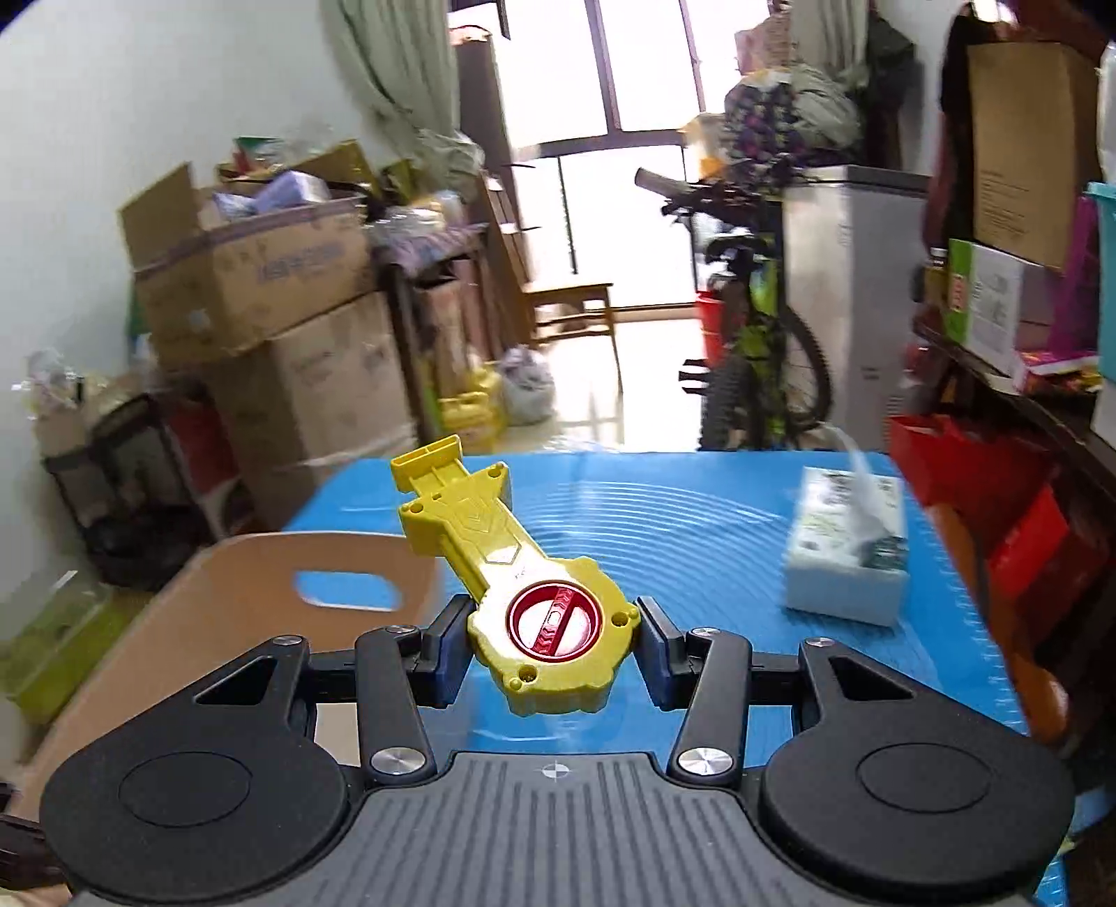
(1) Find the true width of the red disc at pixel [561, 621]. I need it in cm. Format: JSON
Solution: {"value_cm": 2.2}
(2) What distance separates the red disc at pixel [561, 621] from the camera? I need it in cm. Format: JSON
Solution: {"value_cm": 12.1}
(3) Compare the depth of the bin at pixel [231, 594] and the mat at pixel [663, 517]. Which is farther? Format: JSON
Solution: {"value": "mat"}
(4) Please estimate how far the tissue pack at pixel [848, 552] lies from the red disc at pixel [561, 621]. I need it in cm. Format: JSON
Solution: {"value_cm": 27.3}
